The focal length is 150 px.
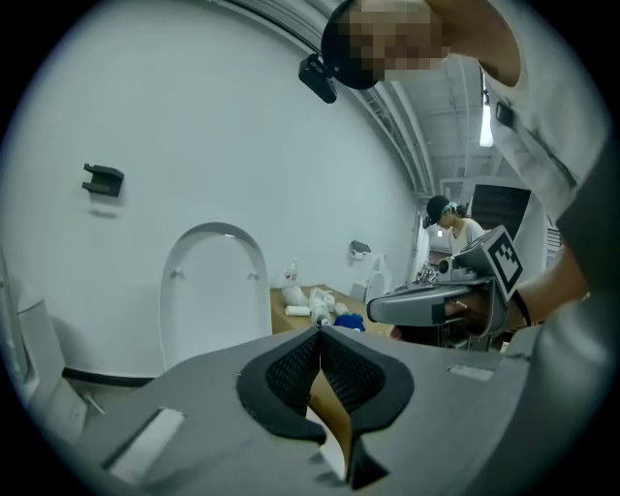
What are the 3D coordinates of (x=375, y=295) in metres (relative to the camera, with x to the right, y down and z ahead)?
(0.538, 0.408, 1.166)

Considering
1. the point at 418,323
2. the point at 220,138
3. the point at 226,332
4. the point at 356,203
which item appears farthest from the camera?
the point at 356,203

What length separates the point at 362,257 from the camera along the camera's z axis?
55.37 inches

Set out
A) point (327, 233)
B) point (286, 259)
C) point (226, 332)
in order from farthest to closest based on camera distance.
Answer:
point (327, 233), point (286, 259), point (226, 332)

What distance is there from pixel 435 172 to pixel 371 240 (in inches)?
91.46

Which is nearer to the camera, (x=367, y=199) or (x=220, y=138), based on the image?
(x=220, y=138)

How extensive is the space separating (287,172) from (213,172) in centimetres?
39.7

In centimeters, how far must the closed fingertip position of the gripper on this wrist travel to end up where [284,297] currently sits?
61.3

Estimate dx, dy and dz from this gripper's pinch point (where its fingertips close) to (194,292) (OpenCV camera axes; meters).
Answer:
(-0.368, 0.080, 0.255)

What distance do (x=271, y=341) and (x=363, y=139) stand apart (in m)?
1.777

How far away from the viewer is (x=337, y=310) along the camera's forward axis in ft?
2.141

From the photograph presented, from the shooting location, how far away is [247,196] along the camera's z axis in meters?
0.661

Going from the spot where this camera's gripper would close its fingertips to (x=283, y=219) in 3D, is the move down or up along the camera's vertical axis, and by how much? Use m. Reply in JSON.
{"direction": "up", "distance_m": 0.219}

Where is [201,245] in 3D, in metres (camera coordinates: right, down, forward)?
(-0.342, -0.009, 0.386)

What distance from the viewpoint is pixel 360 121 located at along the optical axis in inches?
47.53

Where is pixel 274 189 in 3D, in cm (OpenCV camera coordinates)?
(-20.6, -32.2, 75.0)

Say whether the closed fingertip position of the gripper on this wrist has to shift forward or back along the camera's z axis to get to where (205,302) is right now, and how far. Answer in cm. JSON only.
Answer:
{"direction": "forward", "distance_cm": 27.8}

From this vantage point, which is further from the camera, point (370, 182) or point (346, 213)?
point (370, 182)

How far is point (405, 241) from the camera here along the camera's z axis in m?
2.688

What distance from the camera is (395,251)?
2303mm

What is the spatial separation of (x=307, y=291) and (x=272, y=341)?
86.1 cm

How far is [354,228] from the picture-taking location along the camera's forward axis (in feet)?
4.310

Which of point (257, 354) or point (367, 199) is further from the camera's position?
point (367, 199)

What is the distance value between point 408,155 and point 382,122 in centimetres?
78.4

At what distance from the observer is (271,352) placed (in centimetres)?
6.7

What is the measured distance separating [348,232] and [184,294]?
1.180 meters

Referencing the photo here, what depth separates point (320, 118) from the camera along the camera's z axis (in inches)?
34.31
